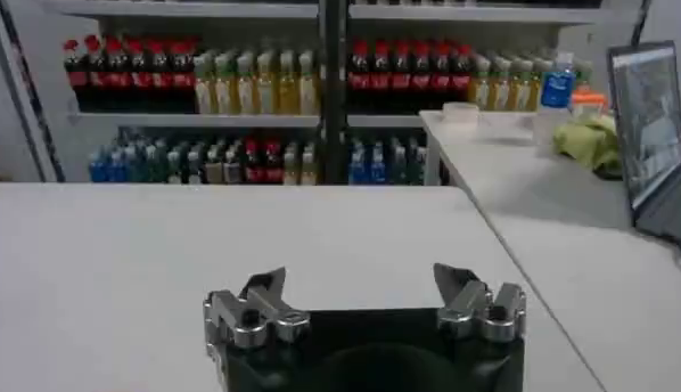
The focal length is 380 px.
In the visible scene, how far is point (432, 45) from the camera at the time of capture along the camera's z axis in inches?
53.11

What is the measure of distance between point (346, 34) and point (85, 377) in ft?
3.657

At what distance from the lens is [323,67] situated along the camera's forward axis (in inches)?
47.20

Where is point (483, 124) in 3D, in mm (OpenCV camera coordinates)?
(400, -199, 1040)

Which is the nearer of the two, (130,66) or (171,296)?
(171,296)

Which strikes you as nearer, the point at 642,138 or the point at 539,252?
the point at 539,252

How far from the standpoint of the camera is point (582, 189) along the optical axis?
65.4cm

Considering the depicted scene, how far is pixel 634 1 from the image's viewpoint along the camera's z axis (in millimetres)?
1181

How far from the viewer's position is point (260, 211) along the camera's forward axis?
0.567m

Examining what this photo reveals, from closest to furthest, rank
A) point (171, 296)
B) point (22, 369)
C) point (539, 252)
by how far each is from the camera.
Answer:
point (22, 369), point (171, 296), point (539, 252)

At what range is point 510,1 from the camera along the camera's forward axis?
126.3cm

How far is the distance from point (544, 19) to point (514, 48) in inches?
12.54

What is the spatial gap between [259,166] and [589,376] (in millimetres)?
1265

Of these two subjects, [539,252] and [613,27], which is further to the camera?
[613,27]

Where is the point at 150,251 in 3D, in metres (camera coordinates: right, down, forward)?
(-0.234, 0.068, 0.472)

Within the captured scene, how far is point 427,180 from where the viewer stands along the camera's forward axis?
1.236m

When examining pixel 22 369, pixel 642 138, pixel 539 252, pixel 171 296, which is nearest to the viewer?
pixel 22 369

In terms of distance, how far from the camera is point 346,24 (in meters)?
1.172

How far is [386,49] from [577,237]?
1.001 metres

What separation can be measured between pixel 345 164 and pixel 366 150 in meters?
0.165

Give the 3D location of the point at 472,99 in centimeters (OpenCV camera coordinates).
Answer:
(47.8, -34.9, 135.2)

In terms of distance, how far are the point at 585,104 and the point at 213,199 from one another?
2.996 feet

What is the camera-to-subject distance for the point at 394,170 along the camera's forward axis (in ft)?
4.668
